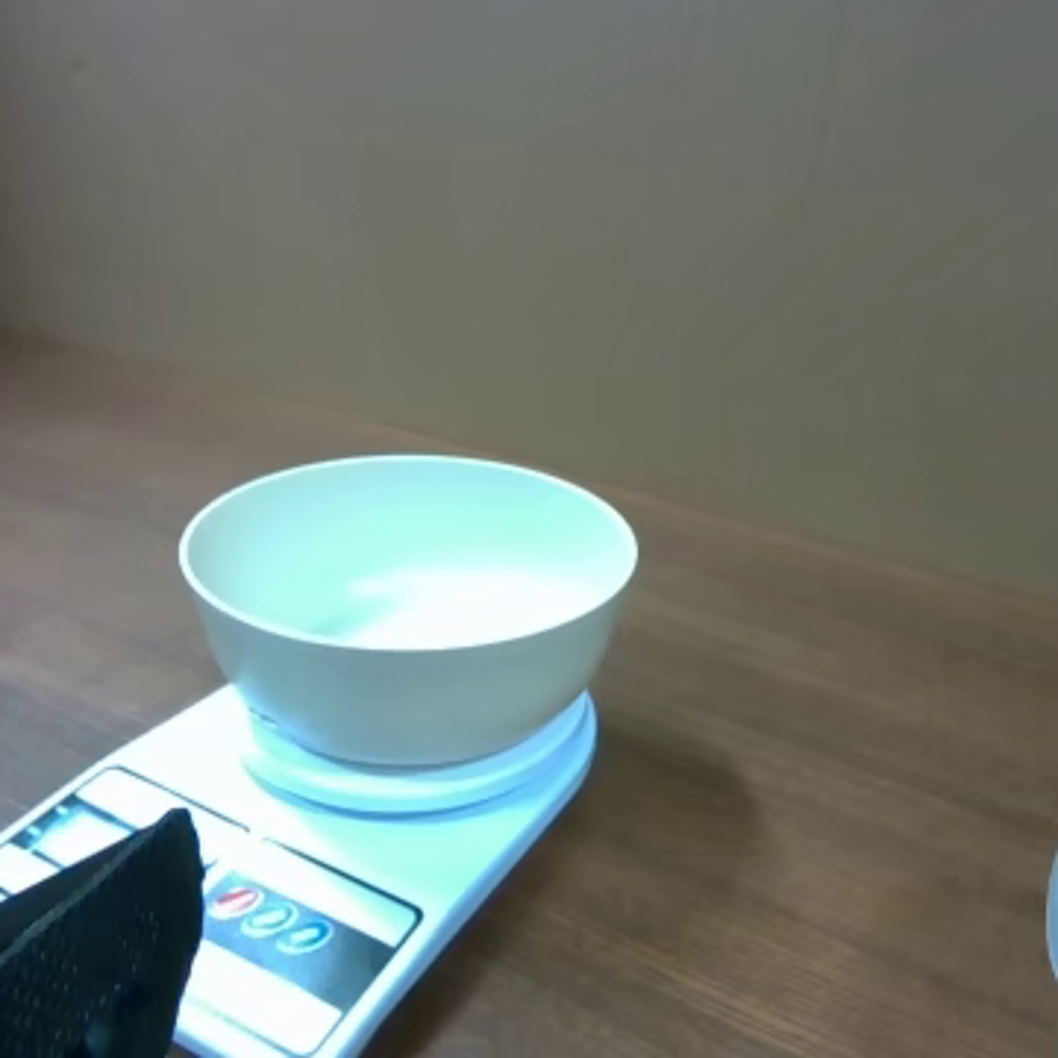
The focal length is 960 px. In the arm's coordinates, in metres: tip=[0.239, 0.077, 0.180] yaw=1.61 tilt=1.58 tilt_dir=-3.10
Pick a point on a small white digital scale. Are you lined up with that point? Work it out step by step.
Small white digital scale: at (360, 853)
Spot straight below the gripper: below the image
Offset right in the image ≈ -0.088 m
Offset up in the image ≈ 0.175 m
Image right, in the arm's axes = (cos(yaw), sin(yaw)) = (cos(1.61), sin(1.61)) = (-0.039, 0.999)
Image up, in the arm's axes = (-sin(yaw), cos(yaw)) = (-0.999, -0.039)
Move = offset right × image right + offset up × image up = -0.088 × (-0.039, 0.999) + 0.175 × (-0.999, -0.039) = (-0.171, -0.095) m
New position = tip + move = (0.239, 0.077) + (-0.171, -0.095) = (0.068, -0.018) m
Distance to move = √((-0.171)² + (-0.095)²) = 0.196 m
Lined up (within 0.02 m)? 0.196 ≥ 0.02, so no
